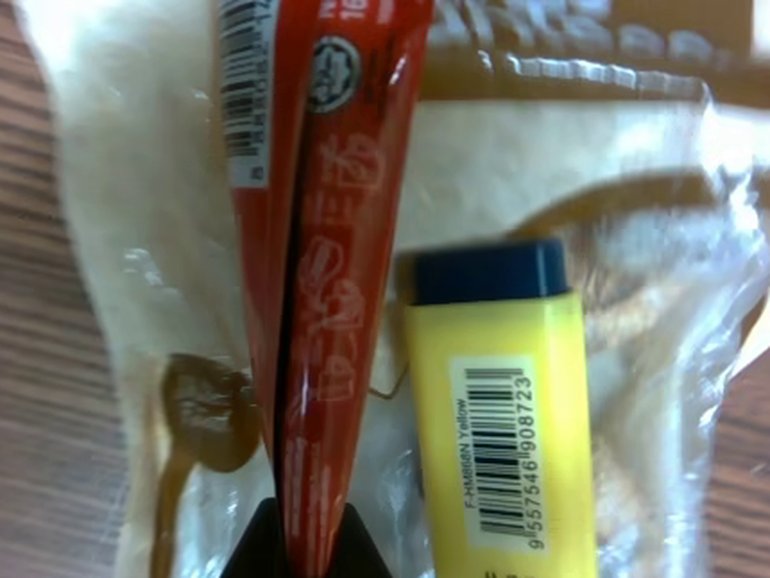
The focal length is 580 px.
[request] If this picture were projected onto a screen, which side would the packet near [668, 135] be on for the audience in front: right or left?
[reply] Right.
[request] Suppose someone at the camera is told the barcode near [493, 382] is leftward of the packet near [668, 135]. Were they told the truth?
[reply] Yes.
[request] If you scatter-plot the objects' pixel coordinates on matplotlib's default y-up axes without inverting them, which of the barcode near [493, 382] or the packet near [668, 135] is plotted higher?
[reply] The barcode.
